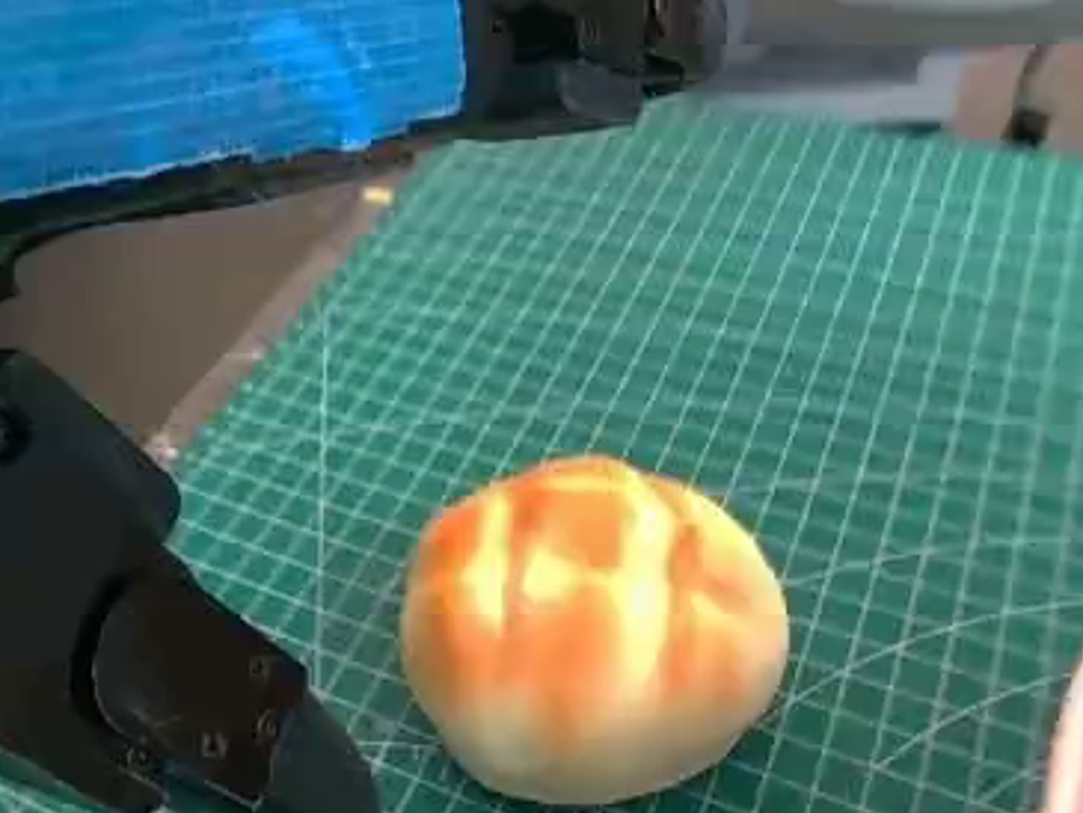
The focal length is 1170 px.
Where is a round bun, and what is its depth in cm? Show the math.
Pixel: (591, 630)
Edges: (421, 714), (758, 546)
Apparent span = √((758 - 421)² + (714 - 546)²) = 377 px
Physical span ≈ 7.4 cm
Depth = focal length × physical span / apparent span = 1170 × 7.4 / 377 = 23.0 cm
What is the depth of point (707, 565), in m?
0.224
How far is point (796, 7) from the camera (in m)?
0.870
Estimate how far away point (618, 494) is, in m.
0.233
